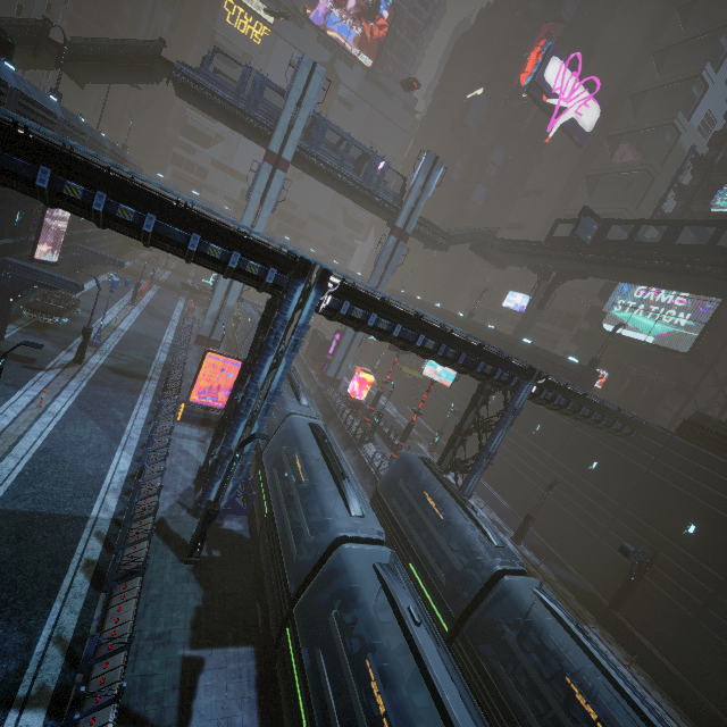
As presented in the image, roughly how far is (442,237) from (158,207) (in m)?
36.1

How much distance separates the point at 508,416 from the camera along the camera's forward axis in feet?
67.7

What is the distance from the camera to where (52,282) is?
21.4 m

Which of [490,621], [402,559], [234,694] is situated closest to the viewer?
[234,694]

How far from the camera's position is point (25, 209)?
69.2ft

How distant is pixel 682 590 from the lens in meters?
21.8

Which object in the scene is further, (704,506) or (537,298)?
(537,298)

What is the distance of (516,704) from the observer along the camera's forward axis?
12188 mm

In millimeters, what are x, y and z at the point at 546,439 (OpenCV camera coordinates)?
(16197, 6669, 32094)

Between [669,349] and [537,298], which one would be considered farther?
[537,298]

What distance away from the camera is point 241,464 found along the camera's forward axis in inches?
615

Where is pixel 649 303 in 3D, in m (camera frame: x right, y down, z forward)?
(29.84, -6.23, 37.97)

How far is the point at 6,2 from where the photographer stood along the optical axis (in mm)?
38250

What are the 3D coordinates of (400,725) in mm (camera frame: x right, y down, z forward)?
(871, 8538, 8578)

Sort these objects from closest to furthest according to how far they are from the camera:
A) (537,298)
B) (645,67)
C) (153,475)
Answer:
(153,475)
(537,298)
(645,67)

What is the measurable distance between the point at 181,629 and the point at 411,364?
4406 cm

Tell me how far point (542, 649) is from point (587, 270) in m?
35.5

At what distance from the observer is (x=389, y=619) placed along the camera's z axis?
1064cm

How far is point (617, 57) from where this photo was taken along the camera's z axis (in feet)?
188

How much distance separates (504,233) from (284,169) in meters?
47.7

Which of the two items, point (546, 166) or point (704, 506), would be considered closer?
point (704, 506)

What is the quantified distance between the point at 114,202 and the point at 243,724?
15.3 metres

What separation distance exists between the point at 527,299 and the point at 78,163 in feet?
191
